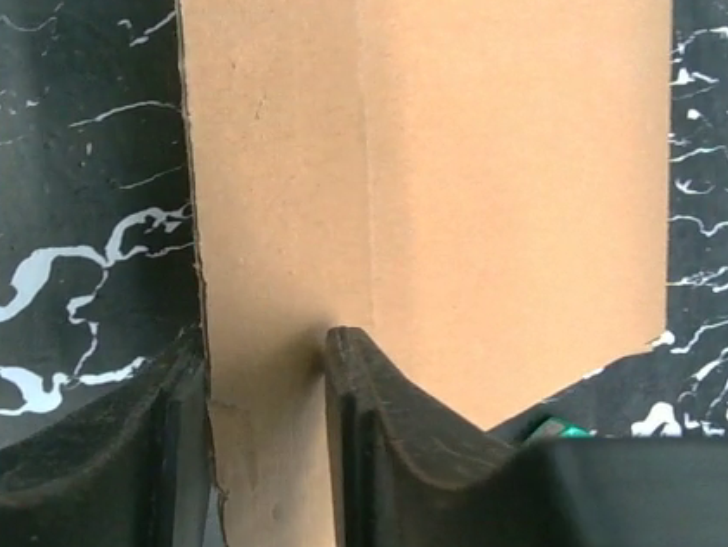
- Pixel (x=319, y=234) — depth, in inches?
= 5.9
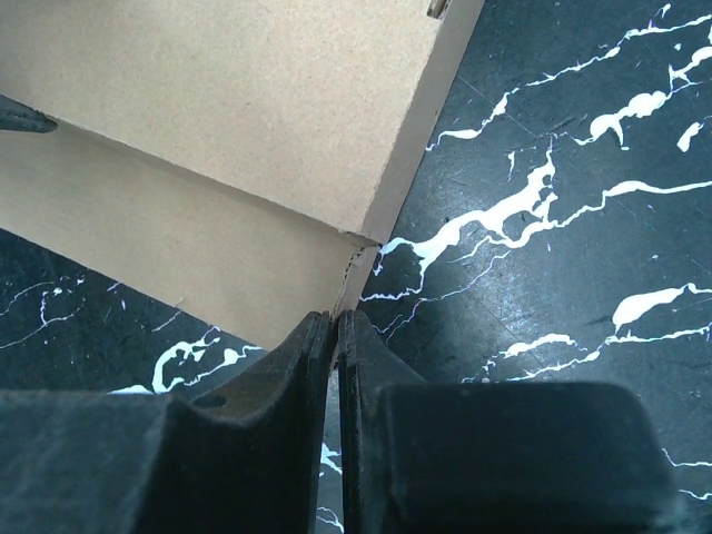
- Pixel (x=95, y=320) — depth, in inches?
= 8.0
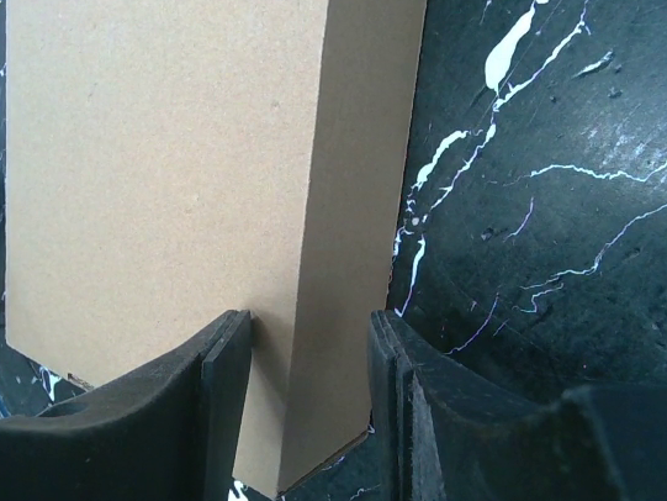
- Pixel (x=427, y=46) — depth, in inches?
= 7.0
